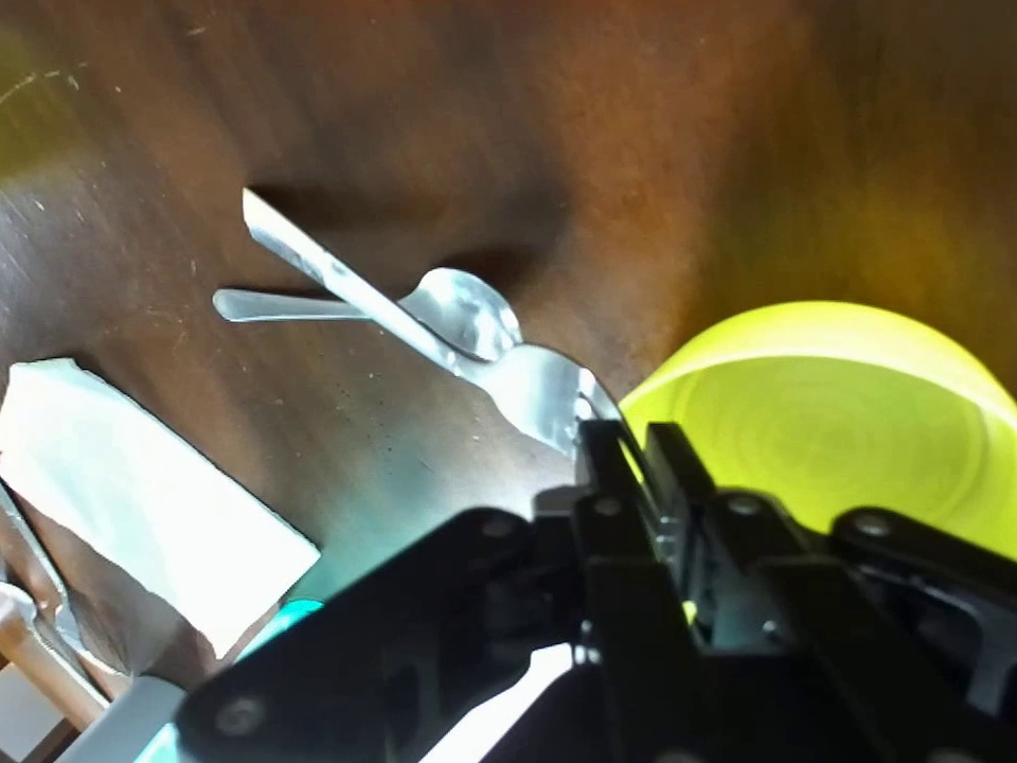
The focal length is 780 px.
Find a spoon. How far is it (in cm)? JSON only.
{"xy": [455, 303], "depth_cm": 24.4}
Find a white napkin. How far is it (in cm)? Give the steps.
Position in the image: (101, 467)
Edges: (8, 391), (272, 605)
Span in pixels = √((272 − 8)² + (605 − 391)²) = 340 px
Actual span ≈ 16.7 cm
Distance = focal length × actual span ÷ span in pixels = 780 × 16.7 ÷ 340 = 38.3 cm
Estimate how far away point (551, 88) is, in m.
0.205
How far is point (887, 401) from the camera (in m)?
0.217
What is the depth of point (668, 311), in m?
0.229
